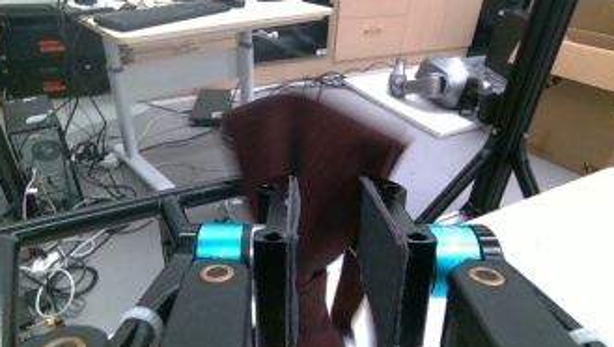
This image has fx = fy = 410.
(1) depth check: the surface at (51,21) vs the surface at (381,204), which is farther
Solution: That would be the surface at (51,21).
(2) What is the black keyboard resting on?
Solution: The keyboard is on top of a desk.
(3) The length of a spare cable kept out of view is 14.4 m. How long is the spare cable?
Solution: The spare cable is 14.4 m long.
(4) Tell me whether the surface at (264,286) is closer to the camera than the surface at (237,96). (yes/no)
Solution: Yes
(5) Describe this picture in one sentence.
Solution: A gripper with two black jaws and bright blue parts is in front of a blurry dark maroon cloth, in a cluttered room with a desk, cables and a cardboard box.
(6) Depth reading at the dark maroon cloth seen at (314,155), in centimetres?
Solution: It's 12.8 centimetres away.
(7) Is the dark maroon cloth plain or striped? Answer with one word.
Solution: Plain
